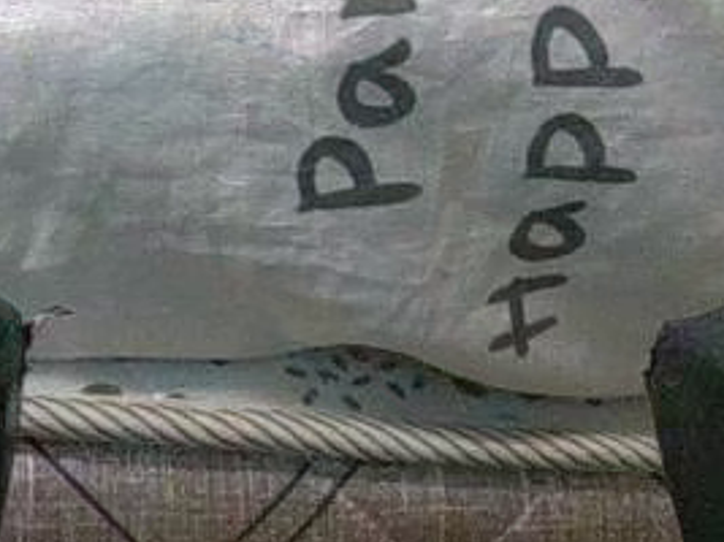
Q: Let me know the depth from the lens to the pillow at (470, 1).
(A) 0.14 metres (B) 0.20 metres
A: B
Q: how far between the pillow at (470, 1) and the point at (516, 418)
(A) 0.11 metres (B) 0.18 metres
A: A
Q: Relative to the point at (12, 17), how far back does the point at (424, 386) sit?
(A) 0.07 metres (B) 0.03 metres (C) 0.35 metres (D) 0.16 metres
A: A
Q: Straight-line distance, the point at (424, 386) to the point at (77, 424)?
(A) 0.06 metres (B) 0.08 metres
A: B
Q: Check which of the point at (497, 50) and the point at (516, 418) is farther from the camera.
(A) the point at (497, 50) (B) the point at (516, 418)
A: B
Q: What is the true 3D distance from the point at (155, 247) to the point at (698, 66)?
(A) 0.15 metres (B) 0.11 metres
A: B
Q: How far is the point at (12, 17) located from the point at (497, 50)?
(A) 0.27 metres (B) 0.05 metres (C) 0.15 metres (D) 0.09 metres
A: D
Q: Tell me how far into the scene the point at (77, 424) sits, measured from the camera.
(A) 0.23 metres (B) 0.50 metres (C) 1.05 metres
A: A
